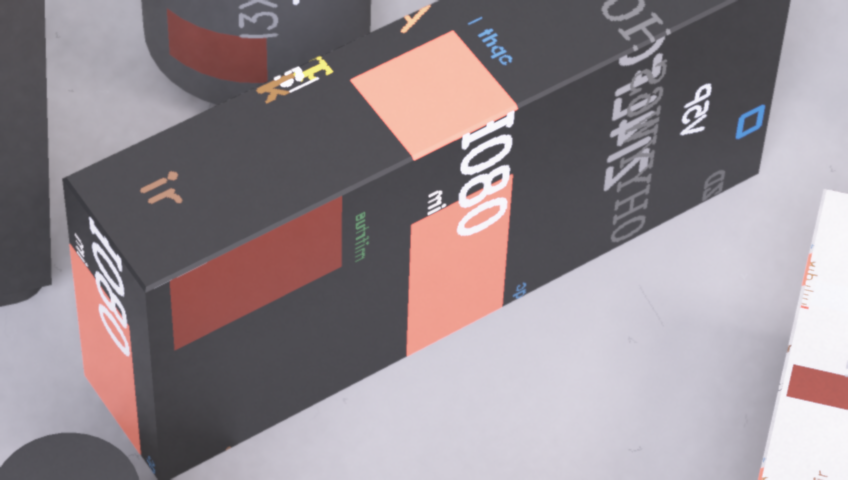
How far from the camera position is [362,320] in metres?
0.74

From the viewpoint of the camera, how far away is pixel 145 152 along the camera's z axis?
27.50 inches

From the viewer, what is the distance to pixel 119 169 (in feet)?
2.28

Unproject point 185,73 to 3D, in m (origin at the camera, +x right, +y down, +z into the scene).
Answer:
(-0.064, -0.044, 0.802)

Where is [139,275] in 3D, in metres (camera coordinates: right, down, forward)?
(-0.064, 0.008, 0.677)

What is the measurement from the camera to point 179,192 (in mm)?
692

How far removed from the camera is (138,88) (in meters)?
0.82

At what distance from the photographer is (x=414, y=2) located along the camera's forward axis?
837 mm

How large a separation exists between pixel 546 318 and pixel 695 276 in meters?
0.04

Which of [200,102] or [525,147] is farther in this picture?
[200,102]

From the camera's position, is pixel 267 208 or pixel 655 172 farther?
pixel 655 172

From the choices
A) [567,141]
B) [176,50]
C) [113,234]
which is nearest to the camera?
[113,234]

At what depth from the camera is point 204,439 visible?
0.74 meters

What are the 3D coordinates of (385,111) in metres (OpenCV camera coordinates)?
(-0.009, -0.030, 0.708)

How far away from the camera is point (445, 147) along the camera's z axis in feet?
2.31

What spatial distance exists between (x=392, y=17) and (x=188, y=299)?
0.17 metres

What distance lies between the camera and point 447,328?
766 mm

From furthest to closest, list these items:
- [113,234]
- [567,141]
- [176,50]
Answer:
1. [176,50]
2. [567,141]
3. [113,234]

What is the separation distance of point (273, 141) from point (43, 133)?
60 mm

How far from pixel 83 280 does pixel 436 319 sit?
0.10 meters

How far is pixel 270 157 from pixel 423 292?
0.07m

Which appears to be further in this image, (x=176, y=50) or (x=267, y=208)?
(x=176, y=50)

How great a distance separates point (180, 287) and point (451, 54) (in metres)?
0.09
